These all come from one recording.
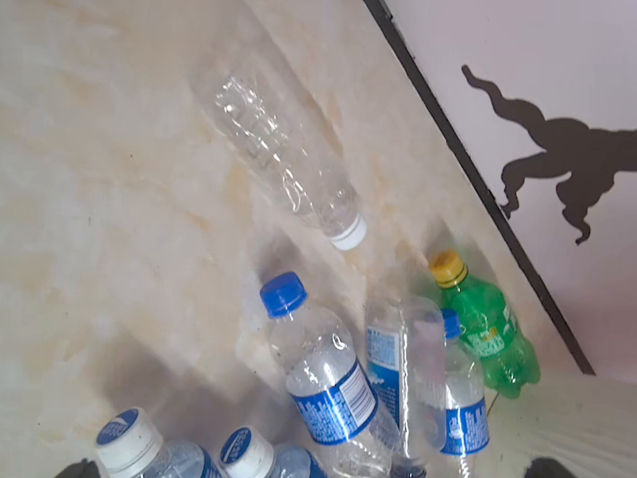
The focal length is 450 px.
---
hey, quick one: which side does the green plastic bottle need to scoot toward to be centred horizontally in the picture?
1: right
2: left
2

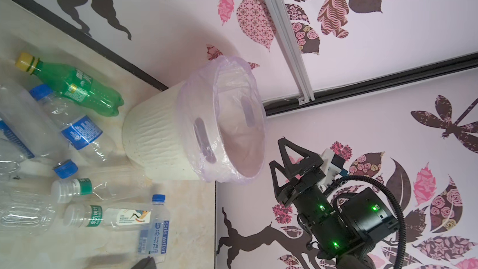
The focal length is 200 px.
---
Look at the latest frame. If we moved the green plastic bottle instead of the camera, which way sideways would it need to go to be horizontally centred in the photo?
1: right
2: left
1

